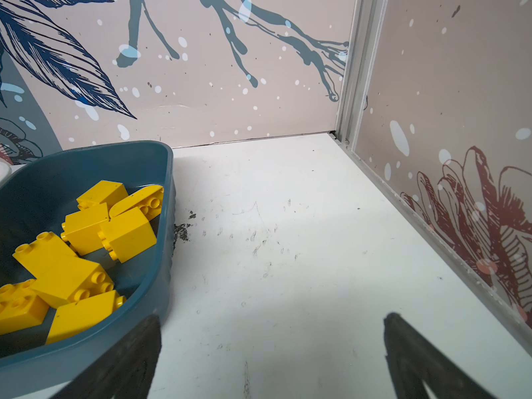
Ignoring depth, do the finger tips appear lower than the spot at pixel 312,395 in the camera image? No.
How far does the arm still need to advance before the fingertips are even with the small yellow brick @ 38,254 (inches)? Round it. I'd say 4 inches.
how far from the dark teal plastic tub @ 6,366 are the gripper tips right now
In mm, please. Close to 138 millimeters.
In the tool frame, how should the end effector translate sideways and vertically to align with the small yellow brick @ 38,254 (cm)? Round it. The sideways and vertical offset from the gripper's axis to the small yellow brick @ 38,254 is 22 centimeters left and 5 centimeters down.
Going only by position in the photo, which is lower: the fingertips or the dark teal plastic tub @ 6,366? The dark teal plastic tub @ 6,366 is lower in the photo.
